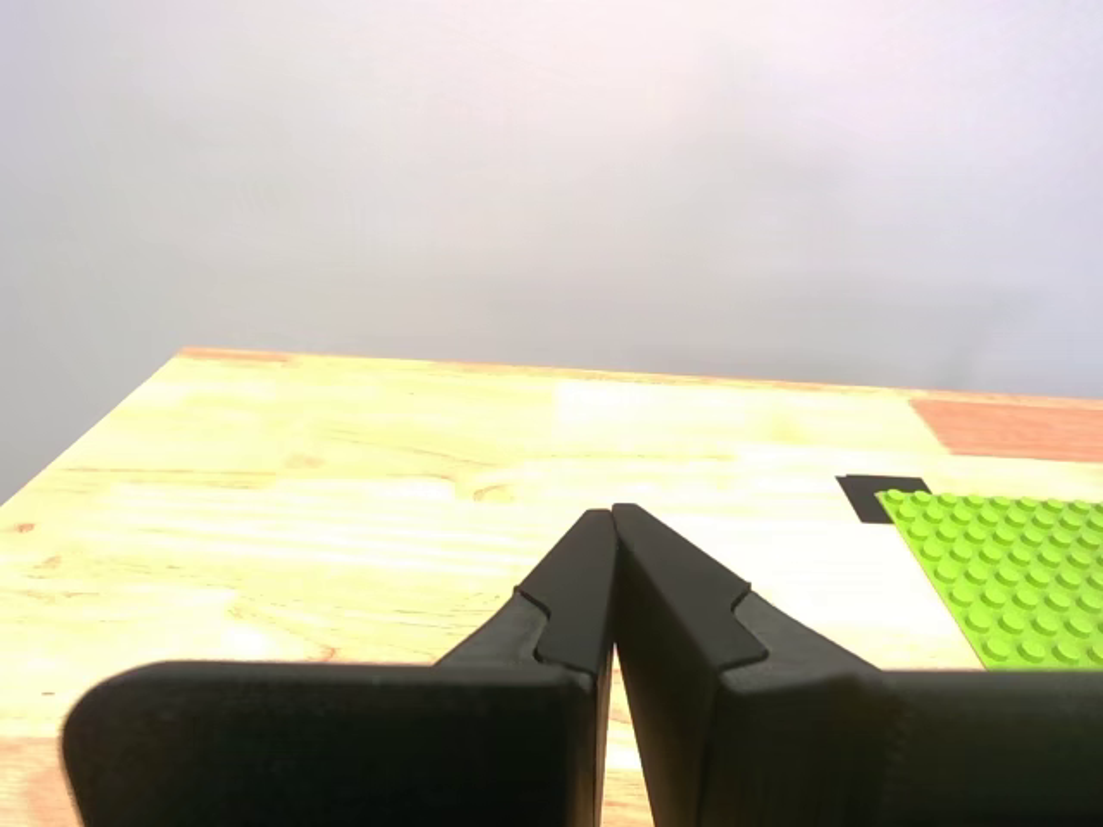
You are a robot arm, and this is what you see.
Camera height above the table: 24cm.
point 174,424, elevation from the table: 0cm.
